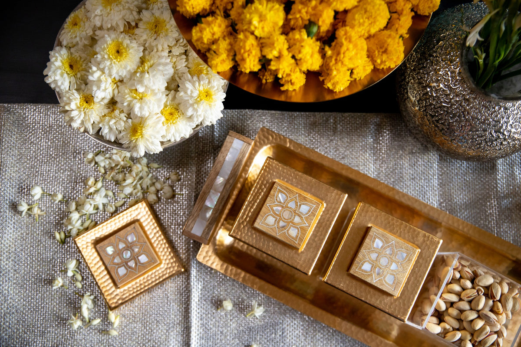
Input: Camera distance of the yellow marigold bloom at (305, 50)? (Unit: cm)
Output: 47.1
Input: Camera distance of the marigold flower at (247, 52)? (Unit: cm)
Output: 47.9
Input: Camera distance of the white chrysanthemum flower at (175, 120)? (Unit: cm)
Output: 60.3
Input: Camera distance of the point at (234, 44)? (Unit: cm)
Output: 49.3
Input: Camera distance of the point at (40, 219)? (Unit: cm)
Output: 78.3
